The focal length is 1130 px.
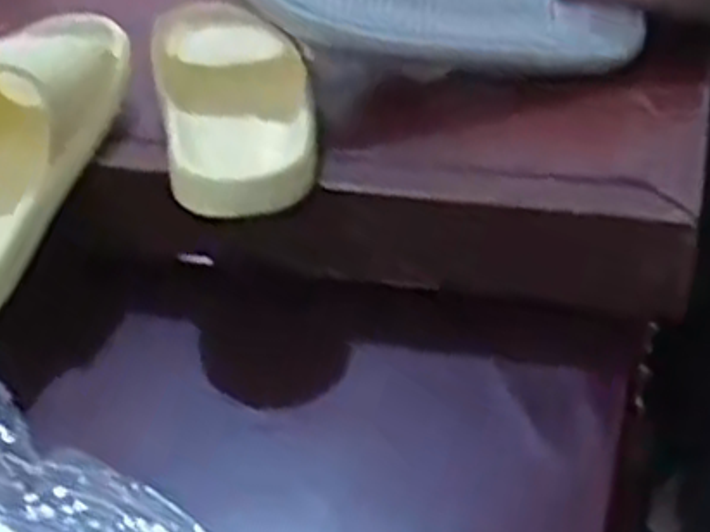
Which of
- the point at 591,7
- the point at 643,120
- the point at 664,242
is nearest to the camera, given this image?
the point at 664,242

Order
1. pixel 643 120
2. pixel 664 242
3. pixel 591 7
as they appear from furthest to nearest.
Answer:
pixel 591 7, pixel 643 120, pixel 664 242

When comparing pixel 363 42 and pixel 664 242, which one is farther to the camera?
pixel 363 42

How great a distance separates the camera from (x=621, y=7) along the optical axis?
29.04 inches

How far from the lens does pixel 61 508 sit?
55.2 centimetres

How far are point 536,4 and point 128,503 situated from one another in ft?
1.39

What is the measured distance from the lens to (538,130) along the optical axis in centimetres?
69.5

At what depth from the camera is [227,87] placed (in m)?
0.75

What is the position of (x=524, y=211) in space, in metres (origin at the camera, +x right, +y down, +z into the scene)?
(0.093, -0.030, 0.622)

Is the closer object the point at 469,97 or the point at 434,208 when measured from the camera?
the point at 434,208

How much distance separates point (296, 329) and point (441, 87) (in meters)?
0.19

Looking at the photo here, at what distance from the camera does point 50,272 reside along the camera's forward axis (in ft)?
2.25

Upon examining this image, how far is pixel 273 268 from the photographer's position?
2.273 feet

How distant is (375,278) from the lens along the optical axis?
26.96 inches

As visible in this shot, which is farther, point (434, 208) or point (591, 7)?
point (591, 7)

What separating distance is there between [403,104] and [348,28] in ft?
0.25

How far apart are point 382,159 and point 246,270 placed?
10.8 cm

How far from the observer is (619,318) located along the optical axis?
0.66 metres

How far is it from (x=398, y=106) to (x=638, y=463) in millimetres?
348

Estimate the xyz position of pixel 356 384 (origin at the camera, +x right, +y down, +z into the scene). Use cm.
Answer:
(0.1, 6.5, 61.9)

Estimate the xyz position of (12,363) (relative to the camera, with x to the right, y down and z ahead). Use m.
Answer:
(-0.209, 0.060, 0.683)

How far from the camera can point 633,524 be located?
91.1 cm

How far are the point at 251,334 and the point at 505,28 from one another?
0.26m
